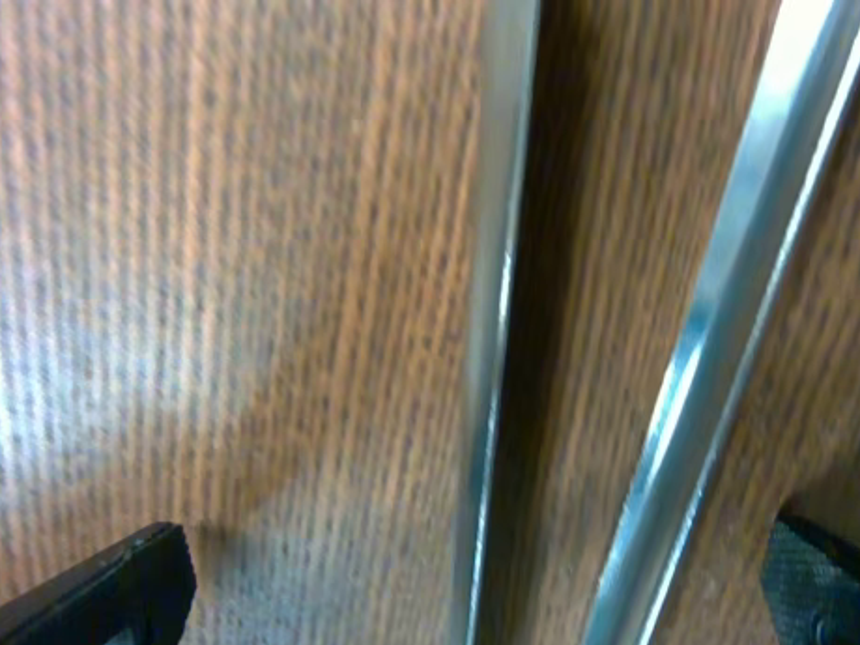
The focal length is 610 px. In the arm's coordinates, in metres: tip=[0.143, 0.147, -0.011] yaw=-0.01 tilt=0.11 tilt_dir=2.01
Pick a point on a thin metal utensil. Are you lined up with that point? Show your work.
Thin metal utensil: pixel (823, 34)
Spot straight below the gripper: (477, 540)
Offset right in the image ≈ 0.039 m
Offset up in the image ≈ 0.073 m
Image right, in the arm's axes = (cos(yaw), sin(yaw)) = (cos(-0.01), sin(-0.01)) = (1.000, -0.010)
Image up, in the arm's axes = (-sin(yaw), cos(yaw)) = (0.010, 1.000)
Move = offset right × image right + offset up × image up = 0.039 × (1.000, -0.010) + 0.073 × (0.010, 1.000) = (0.040, 0.073) m
New position = tip + move = (0.143, 0.147) + (0.040, 0.073) = (0.183, 0.220) m
Length of the move = √(0.040² + 0.073²) = 0.083 m
Lined up (within 0.02 m)? 0.083 ≥ 0.02, so no
